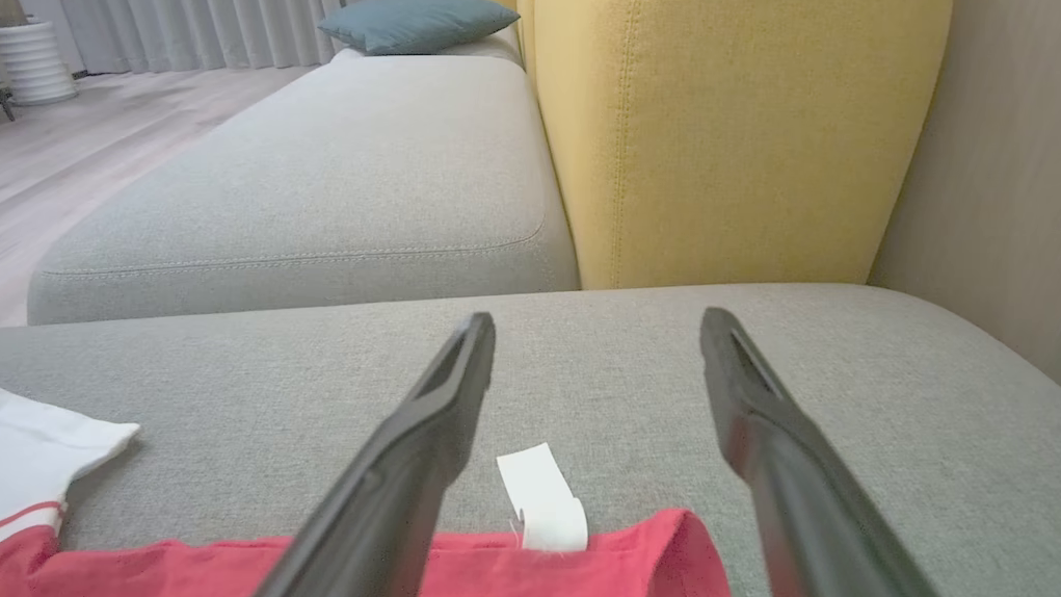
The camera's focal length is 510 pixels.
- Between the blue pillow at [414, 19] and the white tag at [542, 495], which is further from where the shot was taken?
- The blue pillow.
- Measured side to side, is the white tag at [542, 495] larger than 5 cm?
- No.
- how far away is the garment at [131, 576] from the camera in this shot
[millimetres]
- About 179 mm.
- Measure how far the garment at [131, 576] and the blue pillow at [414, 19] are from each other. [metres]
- About 1.551 m.
